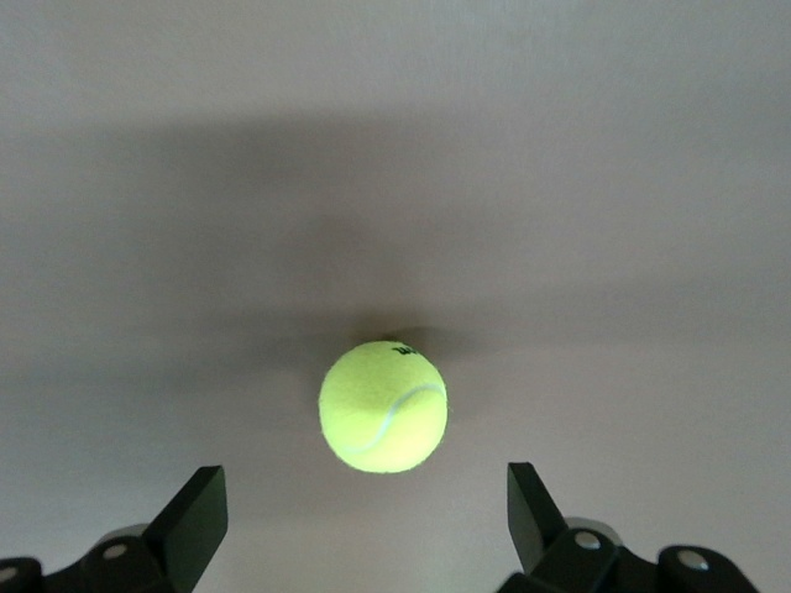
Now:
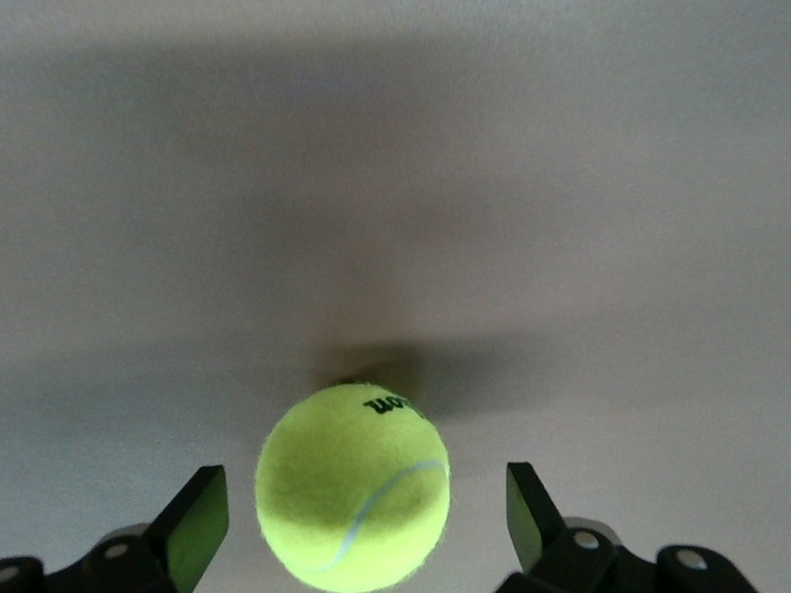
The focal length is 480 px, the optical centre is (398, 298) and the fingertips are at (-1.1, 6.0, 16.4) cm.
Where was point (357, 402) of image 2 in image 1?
[388, 347]
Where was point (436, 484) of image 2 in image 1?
[438, 399]
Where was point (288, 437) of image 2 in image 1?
[342, 367]
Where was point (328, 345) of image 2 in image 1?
[359, 315]
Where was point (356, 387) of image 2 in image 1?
[384, 342]
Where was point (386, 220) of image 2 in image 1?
[403, 231]
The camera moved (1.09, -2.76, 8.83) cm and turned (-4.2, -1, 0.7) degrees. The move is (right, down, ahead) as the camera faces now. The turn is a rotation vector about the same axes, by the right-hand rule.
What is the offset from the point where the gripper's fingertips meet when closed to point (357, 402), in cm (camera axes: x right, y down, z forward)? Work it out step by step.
Match in image 1: (388, 347)
Lens distortion: small
Without the rotation = (388, 347) rotated by (4.2, 1, -0.7) degrees = (397, 312)
Disparity in y = 312 - 402 = -90 px
Pixels from centre = 312 - 298 = 14 px
Depth = (focal length · move down - pixels from centre · move ahead) / disparity = (480 · (-2.76) - 14 · 8.83) / (-90) = (-1324.8 - 123.62) / (-90) = -1448.42 / (-90) = 16.1 cm
Right of the camera = (x - centre x) · depth / focal length = (357 - 398) · 16.1 / 480 = -1.4 cm
Down from the camera = (y - centre y) · depth / focal length = (402 - 298) · 16.1 / 480 = 3.5 cm
Offset = (right, down, depth) - fingertips = (-1.4, 3.5, 16.1) - (-1.1, 6.0, 16.4) = (-0.3, -2.5, -0.3) cm
Is that point where the fingertips would close? no
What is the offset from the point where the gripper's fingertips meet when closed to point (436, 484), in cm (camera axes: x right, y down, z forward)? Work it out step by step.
Match in image 1: (438, 399)
Lens distortion: small
Without the rotation = (438, 399) rotated by (4.2, 1, -0.7) degrees = (447, 362)
Disparity in y = 362 - 484 = -122 px
Pixels from centre = 362 - 298 = 64 px
Depth = (focal length · move down - pixels from centre · move ahead) / disparity = (480 · (-2.76) - 64 · 8.83) / (-122) = (-1324.8 - 565.12) / (-122) = -1889.92 / (-122) = 15.5 cm
Right of the camera = (x - centre x) · depth / focal length = (436 - 398) · 15.5 / 480 = 1.2 cm
Down from the camera = (y - centre y) · depth / focal length = (484 - 298) · 15.5 / 480 = 6.0 cm
Offset = (right, down, depth) - fingertips = (1.2, 6.0, 15.5) - (-1.1, 6.0, 16.4) = (2.3, 0.0, -0.9) cm
Is that point where the fingertips would close? maybe
